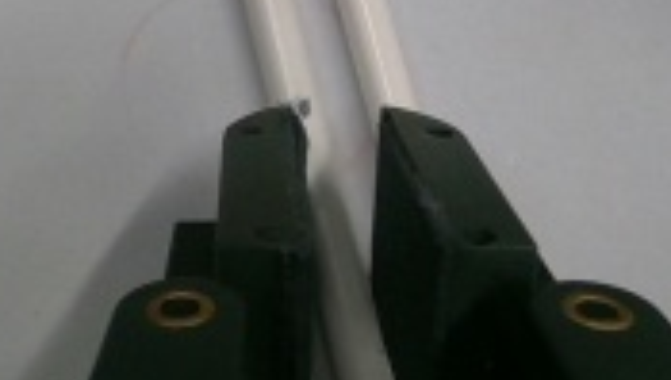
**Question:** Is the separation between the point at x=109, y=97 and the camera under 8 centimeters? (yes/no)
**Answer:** no

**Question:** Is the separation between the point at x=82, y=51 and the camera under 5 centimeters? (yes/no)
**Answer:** no

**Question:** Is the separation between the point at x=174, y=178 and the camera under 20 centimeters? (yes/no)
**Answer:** yes

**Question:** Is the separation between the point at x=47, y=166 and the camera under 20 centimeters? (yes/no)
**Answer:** yes

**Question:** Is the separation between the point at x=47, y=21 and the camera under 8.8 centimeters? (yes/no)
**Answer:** no

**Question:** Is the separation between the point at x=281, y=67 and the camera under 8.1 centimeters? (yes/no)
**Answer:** no

